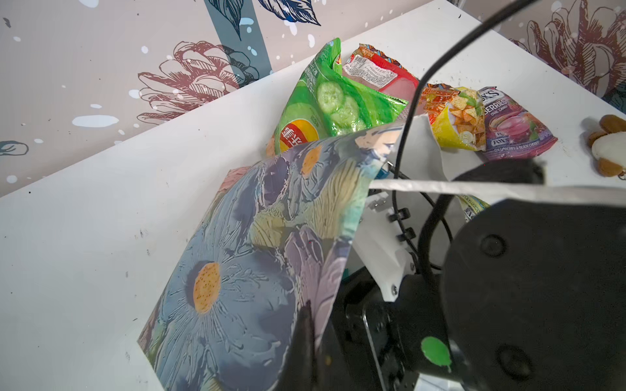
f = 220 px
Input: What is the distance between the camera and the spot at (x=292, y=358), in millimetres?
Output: 66mm.
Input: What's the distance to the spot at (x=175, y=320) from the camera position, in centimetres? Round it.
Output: 15cm.
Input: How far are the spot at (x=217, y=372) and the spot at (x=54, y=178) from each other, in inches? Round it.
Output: 22in.
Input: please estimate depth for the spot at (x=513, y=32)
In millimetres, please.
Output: 559mm.
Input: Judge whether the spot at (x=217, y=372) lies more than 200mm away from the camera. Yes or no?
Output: No.
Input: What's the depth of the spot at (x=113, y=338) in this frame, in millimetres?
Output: 311mm.
